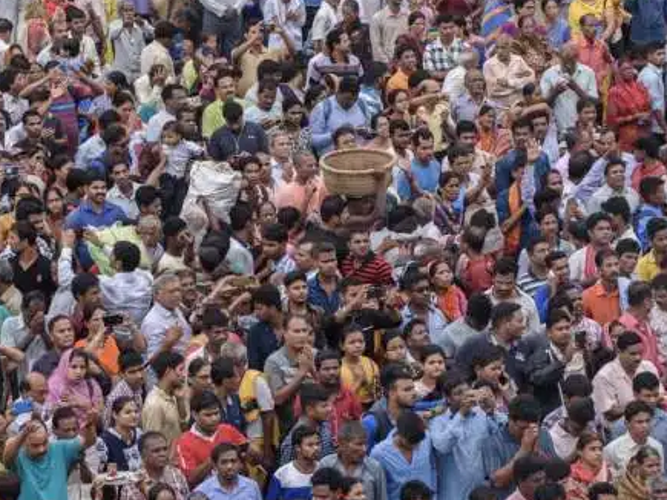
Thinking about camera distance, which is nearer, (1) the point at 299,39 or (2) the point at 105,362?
(2) the point at 105,362

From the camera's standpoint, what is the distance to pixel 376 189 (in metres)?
19.7

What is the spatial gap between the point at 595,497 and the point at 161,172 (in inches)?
221

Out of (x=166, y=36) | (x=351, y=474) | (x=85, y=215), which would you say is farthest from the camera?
(x=166, y=36)

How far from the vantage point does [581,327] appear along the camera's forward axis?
17.6 m

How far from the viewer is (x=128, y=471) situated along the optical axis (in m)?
16.1

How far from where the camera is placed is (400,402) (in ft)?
54.1

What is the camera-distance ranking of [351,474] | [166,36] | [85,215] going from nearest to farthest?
[351,474]
[85,215]
[166,36]

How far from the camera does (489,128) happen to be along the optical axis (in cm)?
2106

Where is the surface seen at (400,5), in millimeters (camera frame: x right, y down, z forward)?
(522, -1893, 23385)

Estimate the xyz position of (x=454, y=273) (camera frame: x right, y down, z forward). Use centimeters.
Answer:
(74, 15, 1859)

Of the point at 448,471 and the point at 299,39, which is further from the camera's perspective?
the point at 299,39

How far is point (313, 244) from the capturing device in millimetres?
18299

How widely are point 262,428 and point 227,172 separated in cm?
323

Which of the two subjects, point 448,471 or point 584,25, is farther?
point 584,25

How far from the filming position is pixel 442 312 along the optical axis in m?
17.9

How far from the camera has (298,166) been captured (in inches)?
785

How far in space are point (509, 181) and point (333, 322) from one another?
2.67 meters

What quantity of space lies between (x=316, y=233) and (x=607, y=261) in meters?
2.04

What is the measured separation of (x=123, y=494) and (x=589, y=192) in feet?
16.5

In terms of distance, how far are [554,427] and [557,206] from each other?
3.10 meters

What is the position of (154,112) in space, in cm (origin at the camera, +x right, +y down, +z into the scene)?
(-128, -98, 2163)

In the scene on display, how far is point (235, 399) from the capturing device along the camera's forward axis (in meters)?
16.8
